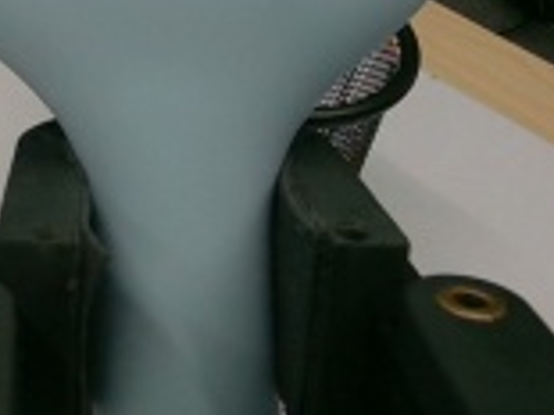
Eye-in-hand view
- more remote of pixel (391, 355) and pixel (423, 51): Pixel (423, 51).
- pixel (98, 230) depth from viewpoint: 3.4 inches.
- depth at pixel (309, 252): 3.1 inches.
